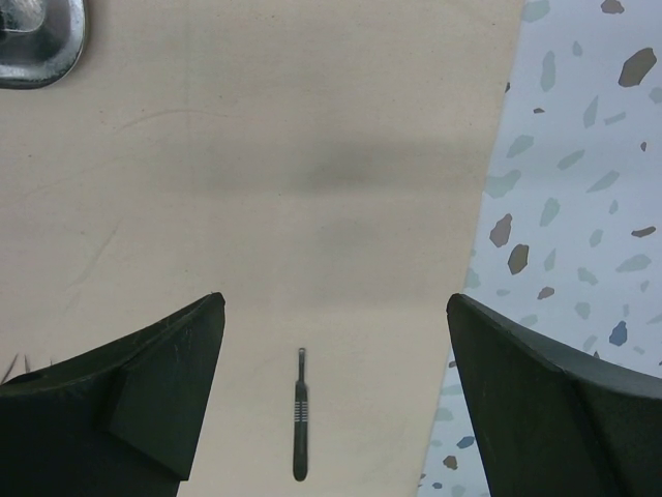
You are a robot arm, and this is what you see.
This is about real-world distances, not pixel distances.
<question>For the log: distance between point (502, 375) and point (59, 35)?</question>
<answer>~8.7 inches</answer>
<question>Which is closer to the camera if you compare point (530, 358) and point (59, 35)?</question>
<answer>point (530, 358)</answer>
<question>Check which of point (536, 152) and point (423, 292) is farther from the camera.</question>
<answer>point (423, 292)</answer>
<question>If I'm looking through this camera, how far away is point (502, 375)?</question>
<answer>~4.0 inches</answer>
